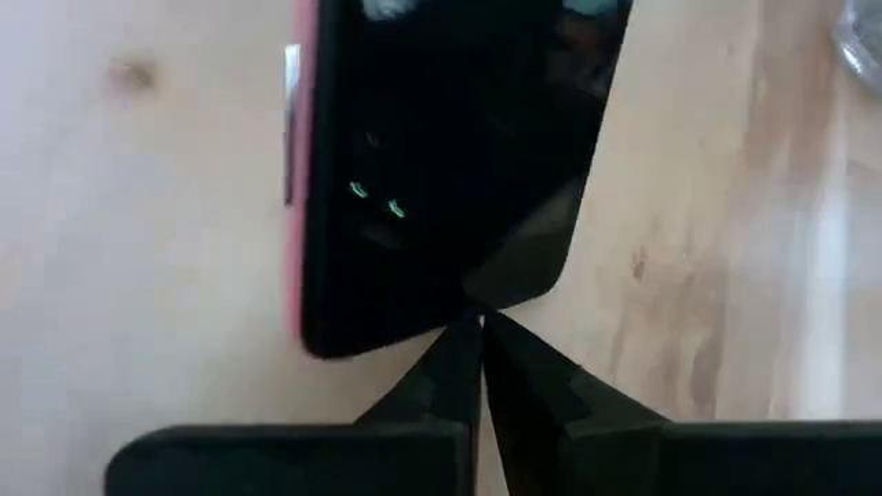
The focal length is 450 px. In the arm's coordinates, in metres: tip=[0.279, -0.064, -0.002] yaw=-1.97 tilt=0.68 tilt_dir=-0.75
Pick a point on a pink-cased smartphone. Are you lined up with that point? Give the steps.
Pink-cased smartphone: at (441, 153)
Going straight down, the gripper lands at: (476, 333)
Gap right in the picture ≈ -0.019 m
Gap up in the picture ≈ 0.030 m
Picture right, in the arm's axes = (cos(yaw), sin(yaw)) = (cos(-1.97), sin(-1.97)) = (-0.389, -0.921)
Picture up, in the arm's axes = (-sin(yaw), cos(yaw)) = (0.921, -0.389)
Move = gap right × picture right + gap up × picture up = -0.019 × (-0.389, -0.921) + 0.030 × (0.921, -0.389) = (0.035, 0.006) m
New position = tip + move = (0.279, -0.064) + (0.035, 0.006) = (0.314, -0.058) m
Length of the move = √(0.035² + 0.006²) = 0.036 m
Lined up (within 0.02 m)? 0.036 ≥ 0.02, so no
